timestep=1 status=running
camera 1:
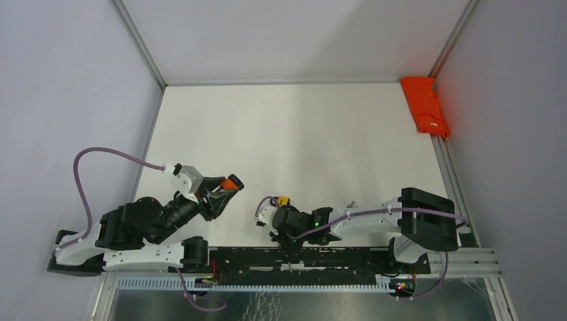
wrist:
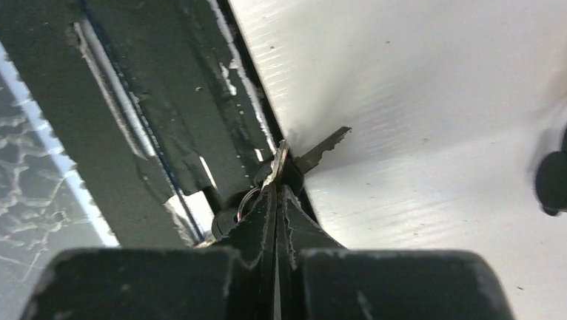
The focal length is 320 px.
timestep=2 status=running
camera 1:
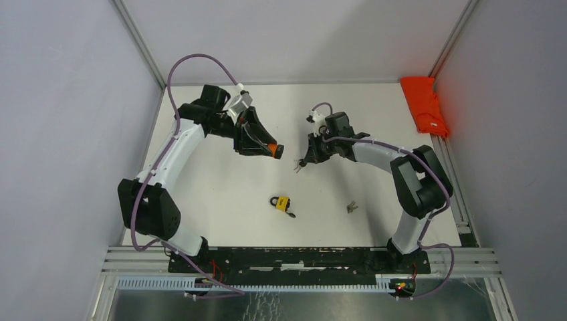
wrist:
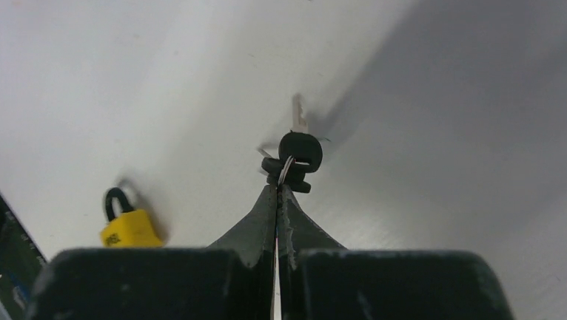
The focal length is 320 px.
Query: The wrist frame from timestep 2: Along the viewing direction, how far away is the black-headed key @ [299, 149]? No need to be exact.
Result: around 161 mm
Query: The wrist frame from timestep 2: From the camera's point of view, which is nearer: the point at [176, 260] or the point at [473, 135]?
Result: the point at [176, 260]
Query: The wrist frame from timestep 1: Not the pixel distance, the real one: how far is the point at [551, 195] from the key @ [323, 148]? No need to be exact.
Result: around 89 mm
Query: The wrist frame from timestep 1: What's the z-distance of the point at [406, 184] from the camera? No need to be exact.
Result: around 148 mm
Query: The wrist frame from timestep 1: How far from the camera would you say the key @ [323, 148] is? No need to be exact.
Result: around 150 mm
